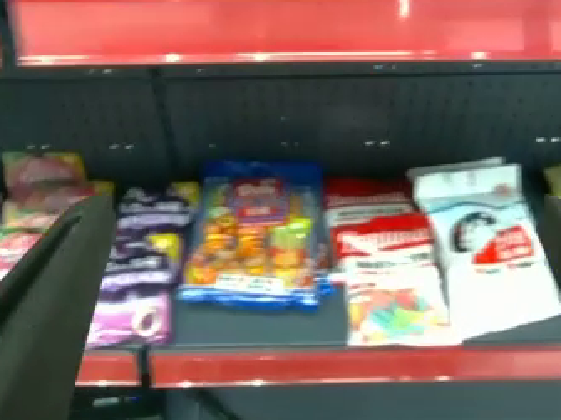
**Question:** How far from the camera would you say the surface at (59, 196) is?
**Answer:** about 75.3 centimeters

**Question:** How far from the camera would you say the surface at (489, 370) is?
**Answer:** about 61.3 centimeters

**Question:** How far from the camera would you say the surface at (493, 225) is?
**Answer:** about 66.5 centimeters

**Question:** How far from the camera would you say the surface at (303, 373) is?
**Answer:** about 60.3 centimeters

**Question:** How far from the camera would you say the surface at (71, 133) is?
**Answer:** about 74.6 centimeters

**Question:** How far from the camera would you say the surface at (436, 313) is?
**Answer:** about 61.2 centimeters

